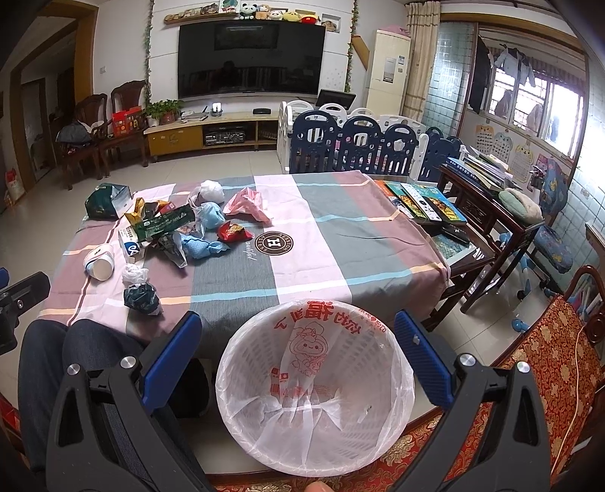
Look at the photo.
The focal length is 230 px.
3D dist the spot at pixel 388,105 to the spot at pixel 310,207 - 99 in.
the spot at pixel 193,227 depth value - 20 in.
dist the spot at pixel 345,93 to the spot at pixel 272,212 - 101 in.
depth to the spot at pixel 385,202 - 26 in.
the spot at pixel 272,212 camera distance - 24 in.
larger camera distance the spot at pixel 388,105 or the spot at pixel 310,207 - The spot at pixel 388,105.
